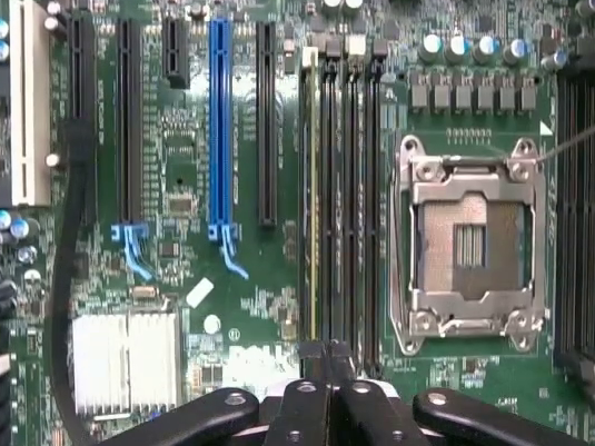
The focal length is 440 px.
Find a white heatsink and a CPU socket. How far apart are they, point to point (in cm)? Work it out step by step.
White heatsink: at (101, 392), depth ≈ 19.3 cm
CPU socket: at (475, 239), depth ≈ 20.9 cm
Difference across the image ≈ 18.4 cm
Depth difference = 20.9 − 19.3 = 1.6 cm
Total distance = √(difference across the image² + depth difference²) = √(18.4² + 1.6²) = 18.5 cm
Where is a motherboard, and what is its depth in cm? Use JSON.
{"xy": [240, 156], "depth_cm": 20.3}
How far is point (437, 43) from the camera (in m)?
0.200
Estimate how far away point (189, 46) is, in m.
0.200
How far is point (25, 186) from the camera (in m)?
0.186
